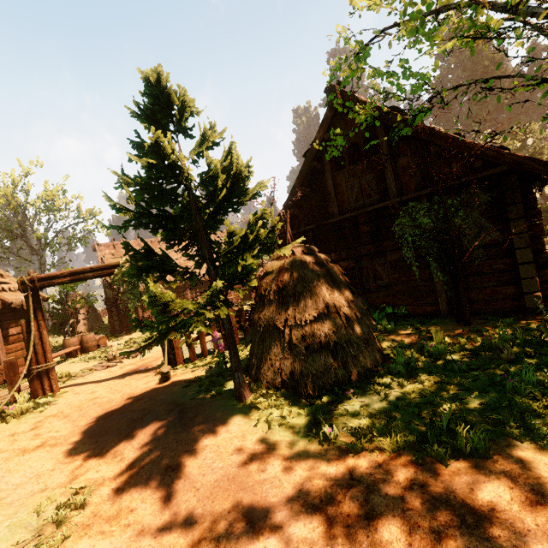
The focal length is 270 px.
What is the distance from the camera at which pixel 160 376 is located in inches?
314

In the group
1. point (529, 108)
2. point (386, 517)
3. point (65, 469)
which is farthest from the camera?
point (529, 108)

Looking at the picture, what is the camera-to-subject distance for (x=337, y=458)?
147 inches

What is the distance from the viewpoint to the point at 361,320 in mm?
6141

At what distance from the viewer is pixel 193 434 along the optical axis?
466 centimetres

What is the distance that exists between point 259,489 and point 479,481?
2499 mm

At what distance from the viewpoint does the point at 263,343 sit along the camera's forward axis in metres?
6.17

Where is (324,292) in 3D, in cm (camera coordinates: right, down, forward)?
(110, 40, 594)

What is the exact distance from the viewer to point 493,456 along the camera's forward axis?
3.20m

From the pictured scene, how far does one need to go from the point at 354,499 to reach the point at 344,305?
3.48 m

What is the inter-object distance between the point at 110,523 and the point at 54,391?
21.6 feet

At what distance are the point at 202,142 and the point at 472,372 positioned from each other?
21.4 ft

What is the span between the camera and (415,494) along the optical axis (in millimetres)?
2979

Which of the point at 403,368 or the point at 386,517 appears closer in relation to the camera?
the point at 386,517

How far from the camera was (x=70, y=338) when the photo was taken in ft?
48.0

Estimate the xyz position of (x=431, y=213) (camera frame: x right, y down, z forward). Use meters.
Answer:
(4.58, -1.76, 7.98)

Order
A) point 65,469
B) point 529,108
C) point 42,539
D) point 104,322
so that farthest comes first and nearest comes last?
point 529,108, point 104,322, point 65,469, point 42,539

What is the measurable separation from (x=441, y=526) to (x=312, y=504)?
130 cm

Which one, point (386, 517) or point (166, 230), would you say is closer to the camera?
point (386, 517)

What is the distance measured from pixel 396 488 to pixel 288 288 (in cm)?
379

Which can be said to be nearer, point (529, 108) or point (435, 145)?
point (435, 145)

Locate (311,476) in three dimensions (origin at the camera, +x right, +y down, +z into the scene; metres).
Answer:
(0.48, 2.60, 3.52)

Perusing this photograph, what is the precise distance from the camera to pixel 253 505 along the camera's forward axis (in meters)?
3.29
